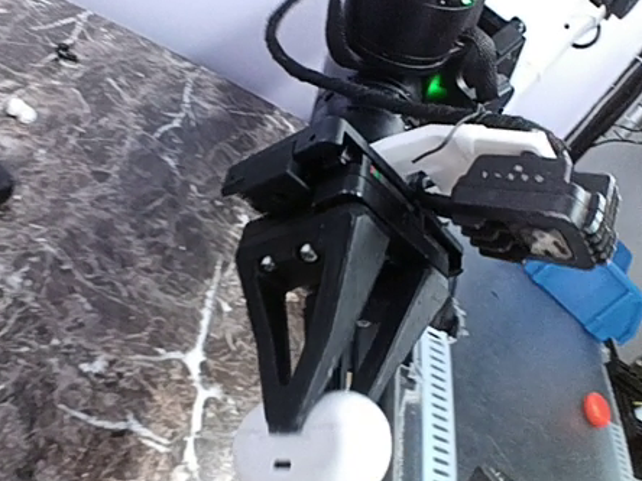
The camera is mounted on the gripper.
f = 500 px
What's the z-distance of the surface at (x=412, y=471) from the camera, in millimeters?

356 mm

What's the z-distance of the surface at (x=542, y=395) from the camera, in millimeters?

532 mm

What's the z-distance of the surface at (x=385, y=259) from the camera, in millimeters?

199 mm

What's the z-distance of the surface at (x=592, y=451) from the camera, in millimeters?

517 mm

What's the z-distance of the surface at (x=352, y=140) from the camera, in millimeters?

177 mm

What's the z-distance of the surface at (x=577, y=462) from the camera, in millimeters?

485 mm

